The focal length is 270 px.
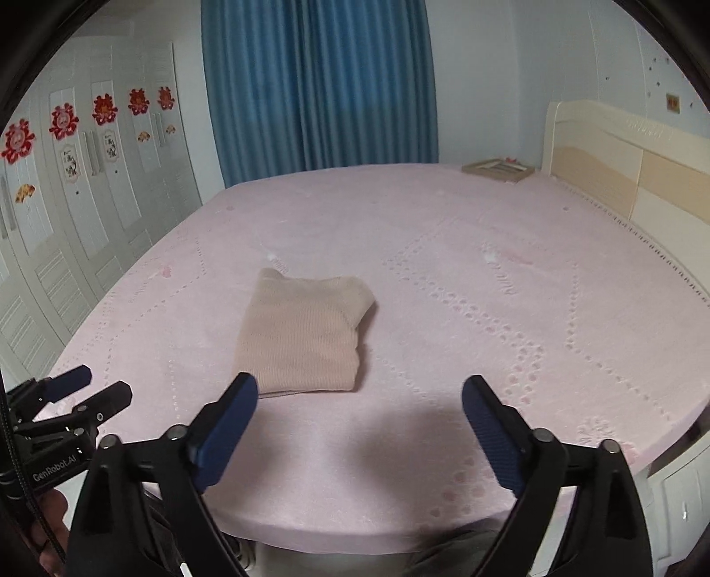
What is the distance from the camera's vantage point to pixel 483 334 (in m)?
0.420

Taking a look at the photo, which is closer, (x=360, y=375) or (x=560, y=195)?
(x=360, y=375)

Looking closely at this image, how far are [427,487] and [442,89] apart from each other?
2350 millimetres

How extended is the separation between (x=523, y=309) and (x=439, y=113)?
1.975 metres

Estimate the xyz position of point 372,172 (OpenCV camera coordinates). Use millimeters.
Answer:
(70, -686, 1346)

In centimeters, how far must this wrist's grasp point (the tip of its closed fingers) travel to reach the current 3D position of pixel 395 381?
25.2

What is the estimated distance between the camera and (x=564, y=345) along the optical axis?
1.222 feet

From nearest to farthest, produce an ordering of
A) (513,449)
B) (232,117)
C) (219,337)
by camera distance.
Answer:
1. (513,449)
2. (219,337)
3. (232,117)

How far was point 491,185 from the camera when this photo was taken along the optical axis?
110.6 cm

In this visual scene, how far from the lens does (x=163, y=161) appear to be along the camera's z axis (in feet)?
5.255

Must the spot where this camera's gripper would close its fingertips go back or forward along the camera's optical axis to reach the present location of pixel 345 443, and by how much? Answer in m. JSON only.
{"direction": "forward", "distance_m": 0.164}

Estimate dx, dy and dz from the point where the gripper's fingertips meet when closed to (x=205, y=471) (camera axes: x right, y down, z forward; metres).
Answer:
(-0.045, 0.012, -0.071)

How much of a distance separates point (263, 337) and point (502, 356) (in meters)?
0.369

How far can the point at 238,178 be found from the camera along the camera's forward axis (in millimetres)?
2070

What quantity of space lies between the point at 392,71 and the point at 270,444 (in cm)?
230.8

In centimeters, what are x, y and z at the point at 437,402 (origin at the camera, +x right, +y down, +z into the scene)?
(10.2, 13.1, 33.1)

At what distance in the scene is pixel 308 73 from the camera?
1486mm

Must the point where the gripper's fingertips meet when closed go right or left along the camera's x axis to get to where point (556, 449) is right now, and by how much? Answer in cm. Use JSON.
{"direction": "right", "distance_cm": 5.7}

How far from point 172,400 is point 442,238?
70.9cm

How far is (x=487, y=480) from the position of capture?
0.236m

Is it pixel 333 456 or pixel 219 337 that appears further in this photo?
pixel 219 337

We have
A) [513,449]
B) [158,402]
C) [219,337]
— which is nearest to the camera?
[513,449]

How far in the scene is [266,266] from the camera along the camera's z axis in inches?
26.03

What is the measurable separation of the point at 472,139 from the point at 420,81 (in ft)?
2.094

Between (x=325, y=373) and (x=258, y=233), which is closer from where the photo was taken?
(x=325, y=373)

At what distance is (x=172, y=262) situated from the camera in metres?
0.754

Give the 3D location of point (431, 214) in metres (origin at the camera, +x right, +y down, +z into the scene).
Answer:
(0.230, -0.282, 0.831)
